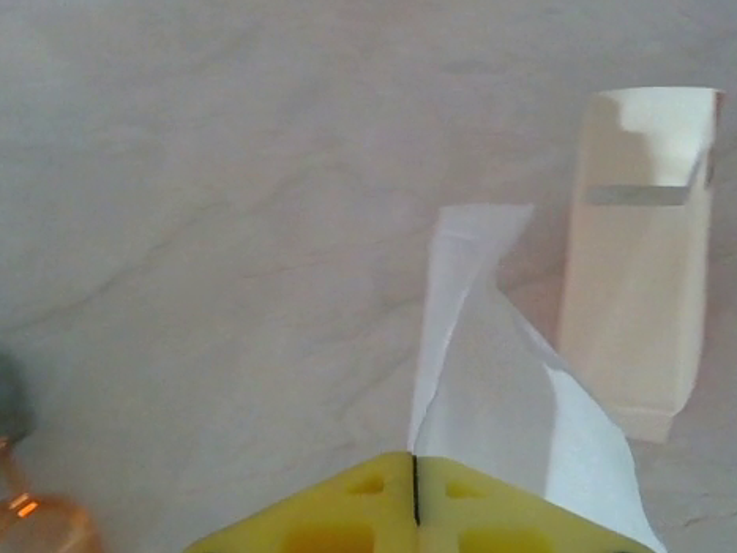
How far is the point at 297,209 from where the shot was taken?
1.333ft

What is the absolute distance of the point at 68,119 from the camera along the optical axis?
49.2 centimetres

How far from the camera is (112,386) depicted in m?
0.405

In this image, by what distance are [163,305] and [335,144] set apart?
15.4cm

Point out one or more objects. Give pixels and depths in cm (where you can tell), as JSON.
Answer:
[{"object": "box", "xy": [638, 285], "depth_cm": 32.4}, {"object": "paper filter", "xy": [516, 411]}]

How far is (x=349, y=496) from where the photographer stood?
0.254ft

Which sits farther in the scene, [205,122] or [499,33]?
[205,122]

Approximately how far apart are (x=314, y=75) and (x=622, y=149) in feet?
0.818

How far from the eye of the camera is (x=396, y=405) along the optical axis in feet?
1.141

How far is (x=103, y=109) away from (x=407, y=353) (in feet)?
1.030

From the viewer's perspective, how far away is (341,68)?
0.432 metres

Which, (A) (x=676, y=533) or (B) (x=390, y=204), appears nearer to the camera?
(A) (x=676, y=533)

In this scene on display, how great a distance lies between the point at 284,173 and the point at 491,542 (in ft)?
1.209

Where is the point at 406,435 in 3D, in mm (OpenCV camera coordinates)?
(21, 86, 341)

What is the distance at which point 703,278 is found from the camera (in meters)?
0.319

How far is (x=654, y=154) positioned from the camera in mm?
251

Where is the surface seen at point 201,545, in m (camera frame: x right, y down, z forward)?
(-0.018, 0.028, 0.068)

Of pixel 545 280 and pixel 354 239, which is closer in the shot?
pixel 545 280
